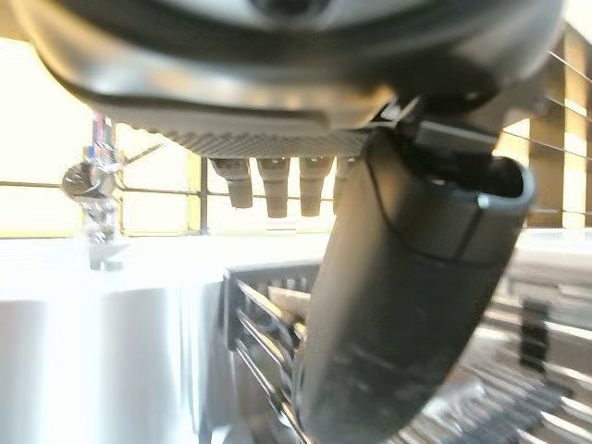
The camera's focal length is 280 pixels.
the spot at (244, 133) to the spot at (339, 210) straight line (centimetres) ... 3
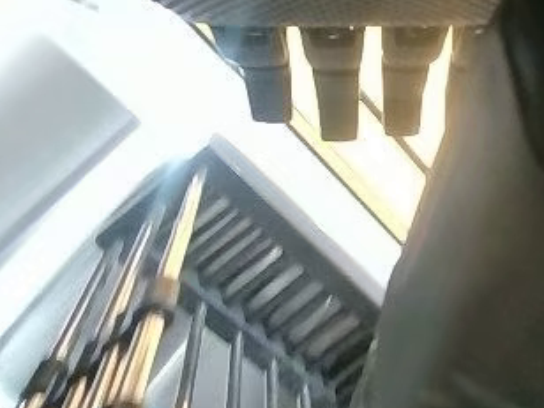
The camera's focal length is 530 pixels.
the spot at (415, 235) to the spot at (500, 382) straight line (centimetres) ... 2
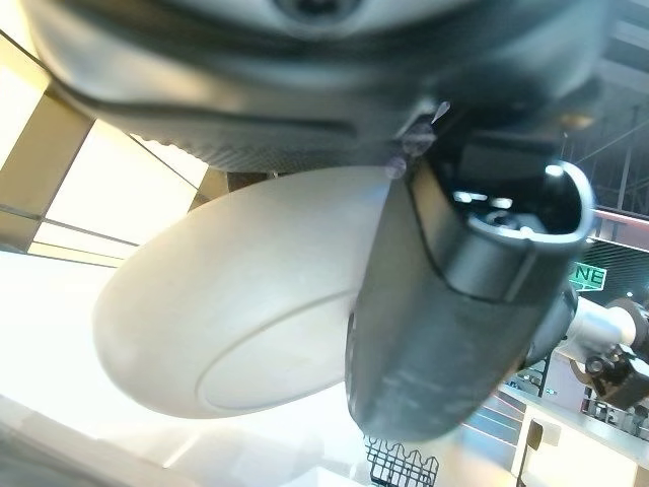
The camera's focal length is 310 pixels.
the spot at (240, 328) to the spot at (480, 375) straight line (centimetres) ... 7
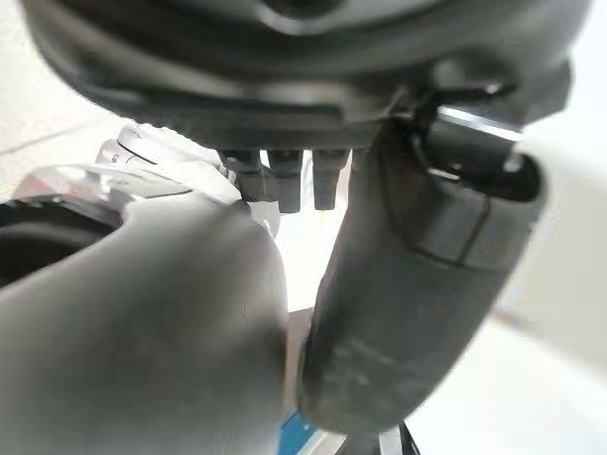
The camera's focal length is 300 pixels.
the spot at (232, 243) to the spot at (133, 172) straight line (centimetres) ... 8
